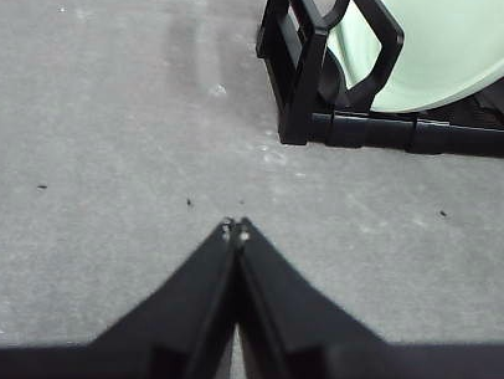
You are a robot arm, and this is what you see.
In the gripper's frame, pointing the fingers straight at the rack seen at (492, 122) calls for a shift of 175 millimetres to the right and 63 millimetres down.
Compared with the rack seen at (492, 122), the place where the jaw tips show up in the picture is lower.
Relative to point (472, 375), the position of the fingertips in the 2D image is higher.
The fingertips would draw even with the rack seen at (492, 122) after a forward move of 247 millimetres.
